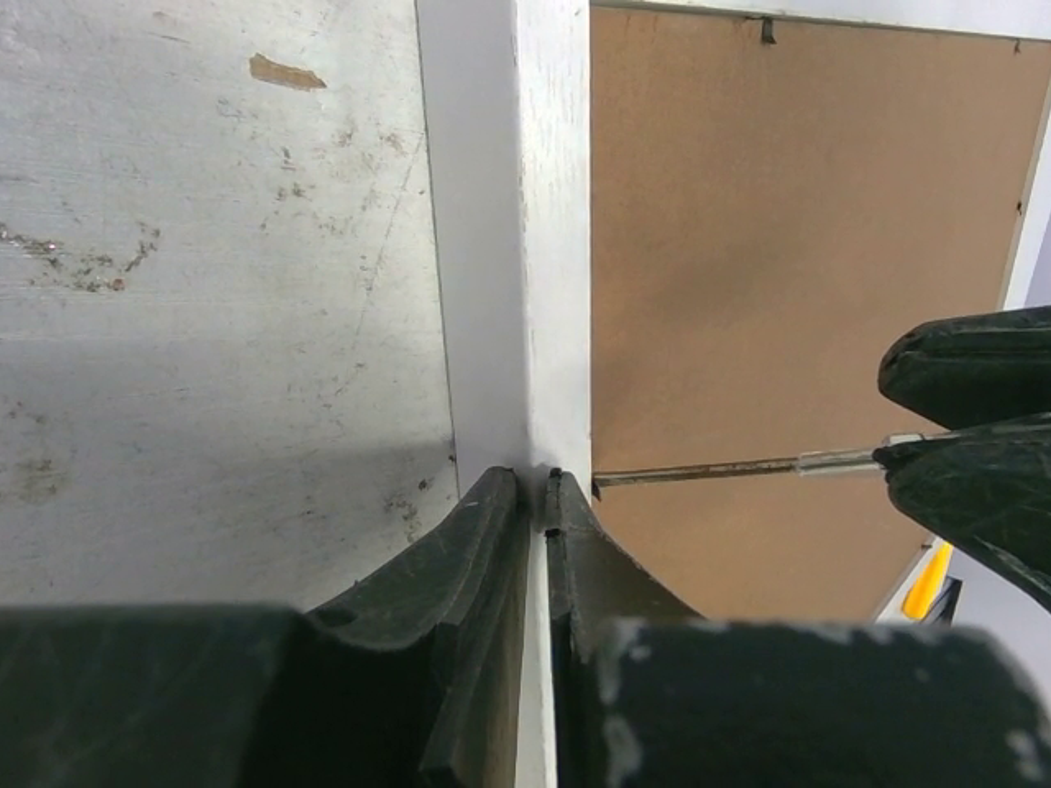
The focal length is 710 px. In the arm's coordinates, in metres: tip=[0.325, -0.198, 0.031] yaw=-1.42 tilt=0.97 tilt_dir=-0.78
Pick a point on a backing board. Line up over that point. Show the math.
Backing board: pixel (802, 247)
Spot straight below the gripper: (462, 453)
Offset right in the picture ≈ 0.123 m
Offset up in the picture ≈ 0.036 m
Picture right, in the arm's axes = (cos(yaw), sin(yaw)) = (cos(-1.42), sin(-1.42)) = (0.150, -0.989)
Picture up, in the arm's axes = (-sin(yaw), cos(yaw)) = (0.989, 0.150)
Move = offset right × picture right + offset up × picture up = 0.123 × (0.150, -0.989) + 0.036 × (0.989, 0.150) = (0.054, -0.116) m
New position = tip + move = (0.325, -0.198) + (0.054, -0.116) = (0.379, -0.314) m
Distance to move = √(0.054² + (-0.116)²) = 0.128 m
Already lined up (within 0.02 m)? 0.128 ≥ 0.02, so no
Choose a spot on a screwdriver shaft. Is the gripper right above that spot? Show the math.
Screwdriver shaft: pixel (705, 471)
Spot straight below the gripper: (462, 453)
Offset right in the picture ≈ 0.077 m
Offset up in the picture ≈ -0.026 m
Picture right, in the arm's axes = (cos(yaw), sin(yaw)) = (cos(-1.42), sin(-1.42)) = (0.150, -0.989)
Picture up, in the arm's axes = (-sin(yaw), cos(yaw)) = (0.989, 0.150)
Move = offset right × picture right + offset up × picture up = 0.077 × (0.150, -0.989) + (-0.026) × (0.989, 0.150) = (-0.014, -0.080) m
New position = tip + move = (0.325, -0.198) + (-0.014, -0.080) = (0.311, -0.278) m
Distance to move = √((-0.014)² + (-0.080)²) = 0.081 m
Lined up (within 0.02 m)? 0.081 ≥ 0.02, so no
